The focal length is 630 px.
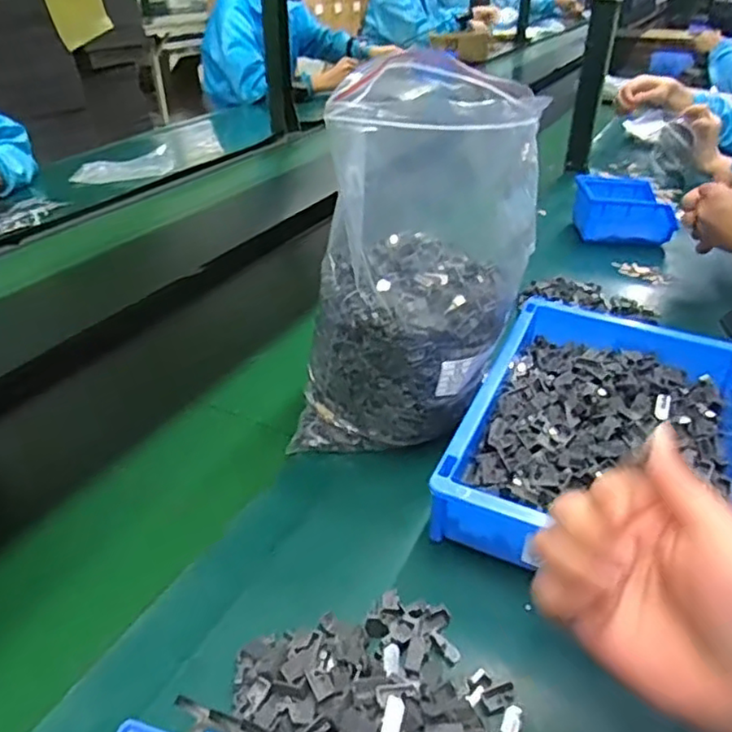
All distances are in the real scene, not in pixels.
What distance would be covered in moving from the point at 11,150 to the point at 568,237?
3.461 ft

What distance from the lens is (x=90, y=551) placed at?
1.551 feet

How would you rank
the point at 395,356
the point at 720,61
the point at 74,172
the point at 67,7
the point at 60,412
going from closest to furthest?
1. the point at 395,356
2. the point at 60,412
3. the point at 67,7
4. the point at 74,172
5. the point at 720,61

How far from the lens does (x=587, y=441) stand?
50.1cm

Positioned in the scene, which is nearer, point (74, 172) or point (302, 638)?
point (302, 638)

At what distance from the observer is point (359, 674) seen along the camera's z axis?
1.213ft

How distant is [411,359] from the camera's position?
18.57 inches

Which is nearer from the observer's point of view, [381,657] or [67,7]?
[381,657]

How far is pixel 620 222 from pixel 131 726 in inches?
35.98

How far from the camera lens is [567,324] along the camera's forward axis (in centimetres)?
65.8

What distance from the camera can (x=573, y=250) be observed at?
0.99m

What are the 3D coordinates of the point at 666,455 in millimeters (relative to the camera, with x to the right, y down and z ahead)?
(133, 40, 280)

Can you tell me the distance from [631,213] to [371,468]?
2.125 feet

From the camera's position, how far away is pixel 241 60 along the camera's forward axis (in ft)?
6.50

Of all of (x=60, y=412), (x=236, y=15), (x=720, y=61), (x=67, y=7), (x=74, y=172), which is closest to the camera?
(x=60, y=412)

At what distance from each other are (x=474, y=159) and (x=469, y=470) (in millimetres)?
270

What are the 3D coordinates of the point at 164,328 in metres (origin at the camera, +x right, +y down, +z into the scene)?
(-0.237, -0.045, 0.744)

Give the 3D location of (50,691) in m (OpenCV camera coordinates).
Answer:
(-0.199, 0.206, 0.398)

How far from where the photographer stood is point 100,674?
15.08 inches

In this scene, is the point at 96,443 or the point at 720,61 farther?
the point at 720,61

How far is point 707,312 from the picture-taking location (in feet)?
2.62

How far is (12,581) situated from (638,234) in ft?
2.99

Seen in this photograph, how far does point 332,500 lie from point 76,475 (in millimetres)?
338
